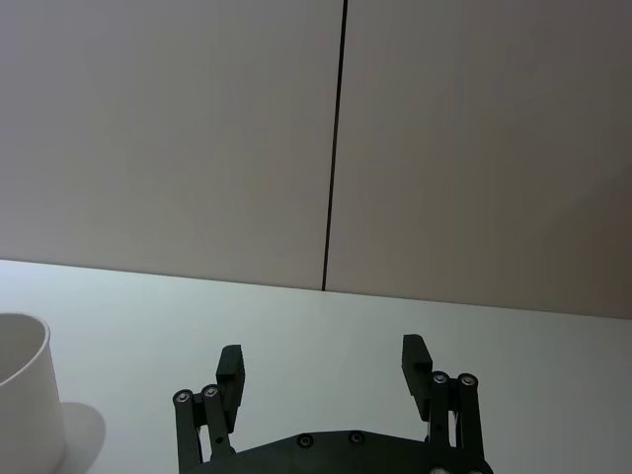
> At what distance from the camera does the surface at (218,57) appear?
449 millimetres
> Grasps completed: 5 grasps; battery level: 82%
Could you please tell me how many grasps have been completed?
5 grasps
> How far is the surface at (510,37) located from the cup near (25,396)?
551 millimetres
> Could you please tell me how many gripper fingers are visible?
Two gripper fingers are visible.
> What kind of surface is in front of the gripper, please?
It is a plain, smooth white surface.
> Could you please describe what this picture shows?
A black two-fingered gripper reaches over a plain white surface, with part of a white cup-like container at the left edge and pale panels behind.
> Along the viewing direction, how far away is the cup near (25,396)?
273 millimetres
